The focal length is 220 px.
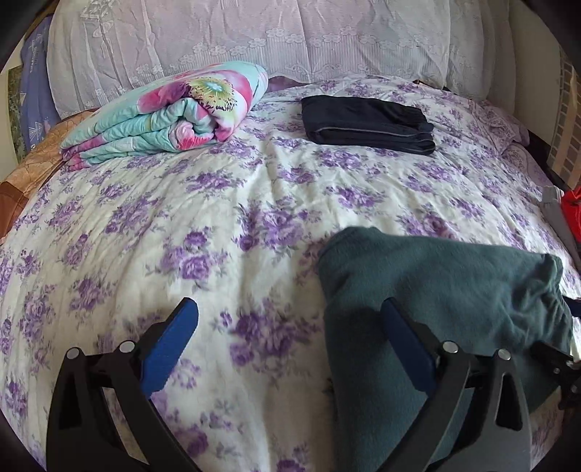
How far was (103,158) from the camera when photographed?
0.295m

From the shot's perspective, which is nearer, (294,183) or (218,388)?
(218,388)

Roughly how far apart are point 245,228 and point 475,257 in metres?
0.189

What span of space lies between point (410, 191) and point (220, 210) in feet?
0.701

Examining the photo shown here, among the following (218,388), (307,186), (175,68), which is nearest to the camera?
(218,388)

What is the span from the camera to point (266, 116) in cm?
44.6

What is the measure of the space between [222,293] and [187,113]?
277 millimetres

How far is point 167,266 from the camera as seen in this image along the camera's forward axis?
0.451ft

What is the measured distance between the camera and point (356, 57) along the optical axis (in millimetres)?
477

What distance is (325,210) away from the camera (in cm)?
20.4

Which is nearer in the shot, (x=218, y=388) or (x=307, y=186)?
(x=218, y=388)

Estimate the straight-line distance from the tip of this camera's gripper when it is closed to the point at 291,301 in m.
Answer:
0.015

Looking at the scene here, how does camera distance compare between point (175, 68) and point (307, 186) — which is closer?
point (307, 186)

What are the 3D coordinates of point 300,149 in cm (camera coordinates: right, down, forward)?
(1.8, -13.1, 31.0)

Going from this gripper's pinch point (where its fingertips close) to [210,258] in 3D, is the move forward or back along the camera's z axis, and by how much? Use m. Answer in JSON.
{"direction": "forward", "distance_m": 0.022}

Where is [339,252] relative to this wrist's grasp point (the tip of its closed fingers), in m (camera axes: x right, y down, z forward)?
(0.034, -0.026, 0.013)

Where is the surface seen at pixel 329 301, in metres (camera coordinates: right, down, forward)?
(0.024, 0.037, 0.126)

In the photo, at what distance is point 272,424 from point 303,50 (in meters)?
0.777

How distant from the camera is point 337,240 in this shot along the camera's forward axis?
0.502 ft

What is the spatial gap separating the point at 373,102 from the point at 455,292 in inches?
17.20

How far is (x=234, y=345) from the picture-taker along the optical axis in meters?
0.119

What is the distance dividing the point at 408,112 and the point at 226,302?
0.481 m

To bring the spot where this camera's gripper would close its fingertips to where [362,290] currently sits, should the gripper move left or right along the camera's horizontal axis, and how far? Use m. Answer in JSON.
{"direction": "right", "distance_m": 0.041}

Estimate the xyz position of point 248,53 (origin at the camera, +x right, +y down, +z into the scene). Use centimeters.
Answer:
(-12.0, -55.5, 49.1)

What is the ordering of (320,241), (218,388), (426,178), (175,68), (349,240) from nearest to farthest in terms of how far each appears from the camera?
(218,388), (349,240), (320,241), (426,178), (175,68)

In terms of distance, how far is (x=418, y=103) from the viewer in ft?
1.522

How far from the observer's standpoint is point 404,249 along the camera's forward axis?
0.134 meters
